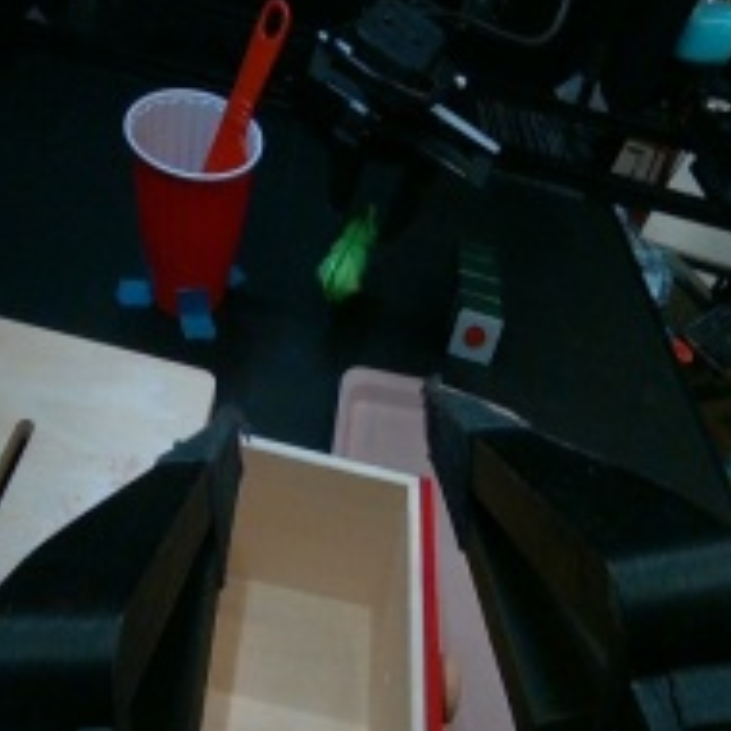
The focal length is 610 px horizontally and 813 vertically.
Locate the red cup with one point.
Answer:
[198, 182]

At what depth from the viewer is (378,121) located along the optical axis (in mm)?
402

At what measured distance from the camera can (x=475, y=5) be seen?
0.43m

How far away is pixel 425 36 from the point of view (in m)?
0.41

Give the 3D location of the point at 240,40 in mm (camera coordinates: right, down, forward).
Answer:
(-170, -333, 798)

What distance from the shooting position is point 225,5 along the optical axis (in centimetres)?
83.2

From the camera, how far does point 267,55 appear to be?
1.382ft

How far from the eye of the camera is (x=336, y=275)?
494mm

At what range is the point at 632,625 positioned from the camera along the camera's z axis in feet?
0.25

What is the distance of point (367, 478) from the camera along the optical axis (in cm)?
30.2
